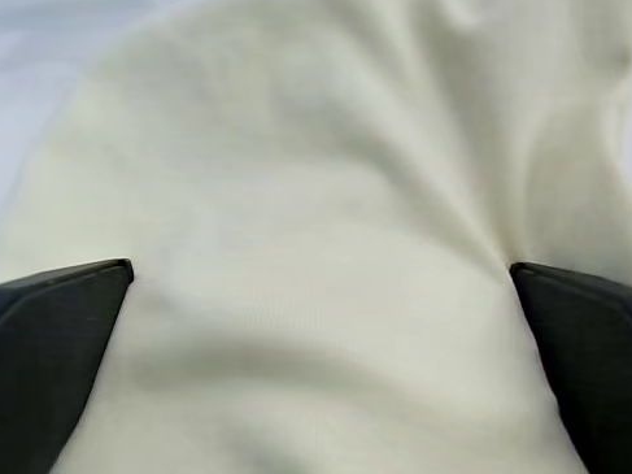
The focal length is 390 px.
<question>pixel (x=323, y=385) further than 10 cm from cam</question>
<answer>No</answer>
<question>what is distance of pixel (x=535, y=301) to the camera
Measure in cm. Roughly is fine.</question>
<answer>8</answer>
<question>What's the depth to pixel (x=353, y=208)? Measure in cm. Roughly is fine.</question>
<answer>10</answer>
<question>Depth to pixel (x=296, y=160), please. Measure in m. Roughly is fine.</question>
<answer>0.11</answer>
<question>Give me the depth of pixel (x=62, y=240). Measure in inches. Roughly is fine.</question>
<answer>4</answer>
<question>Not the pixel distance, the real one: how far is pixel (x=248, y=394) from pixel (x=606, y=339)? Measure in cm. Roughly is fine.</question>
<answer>6</answer>
